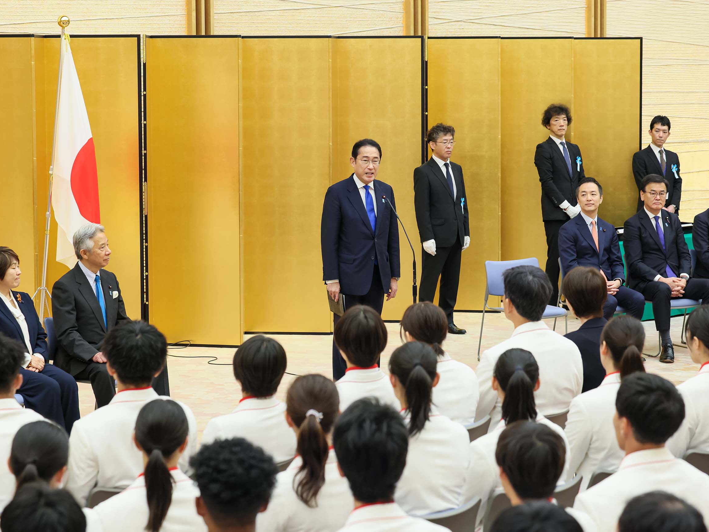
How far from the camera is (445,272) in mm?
13944

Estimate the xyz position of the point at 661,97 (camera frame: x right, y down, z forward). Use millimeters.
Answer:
(3164, -1741, 17041)

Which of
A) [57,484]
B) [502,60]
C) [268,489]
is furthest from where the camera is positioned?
[502,60]

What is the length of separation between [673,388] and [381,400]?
1365 millimetres

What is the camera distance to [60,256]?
1093 cm

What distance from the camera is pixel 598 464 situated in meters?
5.17

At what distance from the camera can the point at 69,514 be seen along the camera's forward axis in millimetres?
2983

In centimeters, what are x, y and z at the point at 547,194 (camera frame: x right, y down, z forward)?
(168, -62, 1440)

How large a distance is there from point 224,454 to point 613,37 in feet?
40.2

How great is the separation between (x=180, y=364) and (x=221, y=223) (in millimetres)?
1327

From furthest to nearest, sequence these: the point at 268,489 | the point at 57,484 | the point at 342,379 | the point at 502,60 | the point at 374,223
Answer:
the point at 502,60 → the point at 374,223 → the point at 342,379 → the point at 57,484 → the point at 268,489

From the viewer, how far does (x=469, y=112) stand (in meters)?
14.7

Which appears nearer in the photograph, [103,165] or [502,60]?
[103,165]

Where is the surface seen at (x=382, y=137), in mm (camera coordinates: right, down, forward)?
(238, -1085, 14015)

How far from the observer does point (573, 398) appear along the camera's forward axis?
568cm

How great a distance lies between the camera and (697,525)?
2.64m

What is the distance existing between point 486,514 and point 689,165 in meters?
13.5

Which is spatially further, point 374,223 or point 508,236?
point 508,236

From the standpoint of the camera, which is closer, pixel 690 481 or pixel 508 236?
pixel 690 481

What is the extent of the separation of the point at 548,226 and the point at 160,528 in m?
10.9

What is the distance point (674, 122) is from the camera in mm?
17259

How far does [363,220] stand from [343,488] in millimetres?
5875

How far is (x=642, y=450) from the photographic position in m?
4.06
